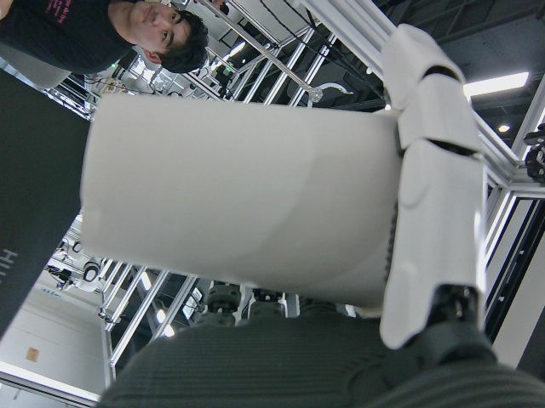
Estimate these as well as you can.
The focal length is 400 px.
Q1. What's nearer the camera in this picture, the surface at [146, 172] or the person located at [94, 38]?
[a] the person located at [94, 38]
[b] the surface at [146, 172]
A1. b

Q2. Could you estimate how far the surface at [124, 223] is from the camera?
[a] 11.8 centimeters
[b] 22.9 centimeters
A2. a

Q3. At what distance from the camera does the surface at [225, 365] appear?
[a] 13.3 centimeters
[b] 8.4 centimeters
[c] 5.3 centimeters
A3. b

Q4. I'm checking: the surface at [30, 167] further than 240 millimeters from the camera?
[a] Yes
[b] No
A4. a

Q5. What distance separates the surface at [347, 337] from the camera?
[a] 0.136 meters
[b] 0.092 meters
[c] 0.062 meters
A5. b

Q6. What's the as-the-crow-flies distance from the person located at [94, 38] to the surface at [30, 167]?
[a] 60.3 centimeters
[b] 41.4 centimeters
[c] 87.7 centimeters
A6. c

